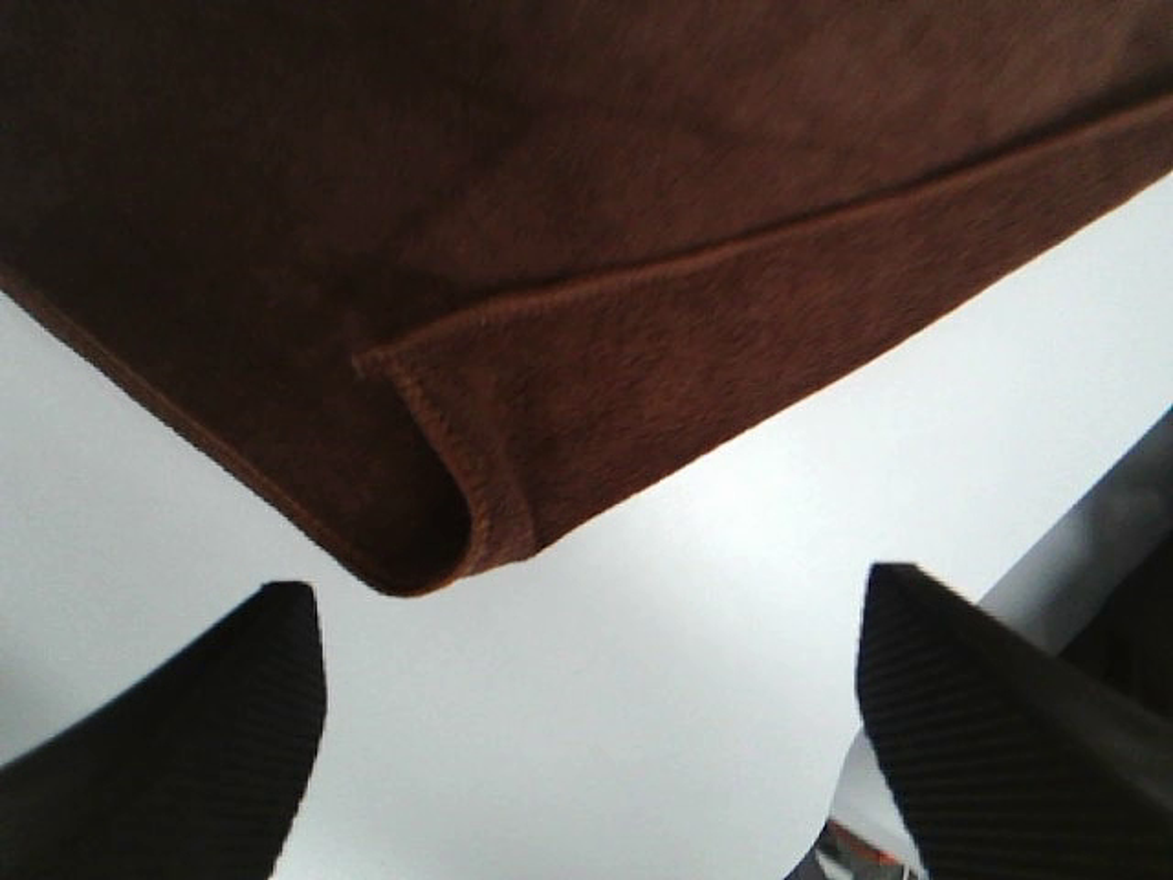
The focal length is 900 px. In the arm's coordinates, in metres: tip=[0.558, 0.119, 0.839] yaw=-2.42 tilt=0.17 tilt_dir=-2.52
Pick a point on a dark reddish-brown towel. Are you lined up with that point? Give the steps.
Dark reddish-brown towel: at (449, 266)
Going straight down, the gripper lands at: (506, 384)
Offset right in the image ≈ -0.012 m
Offset up in the image ≈ 0.026 m
Image right, in the arm's axes = (cos(yaw), sin(yaw)) = (cos(-2.42), sin(-2.42)) = (-0.751, -0.661)
Image up, in the arm's axes = (-sin(yaw), cos(yaw)) = (0.661, -0.751)
Move = offset right × image right + offset up × image up = -0.012 × (-0.751, -0.661) + 0.026 × (0.661, -0.751) = (0.026, -0.012) m
New position = tip + move = (0.558, 0.119) + (0.026, -0.012) = (0.584, 0.107) m
Distance to move = √(0.026² + (-0.012)²) = 0.029 m
Lined up (within 0.02 m)? 0.029 ≥ 0.02, so no
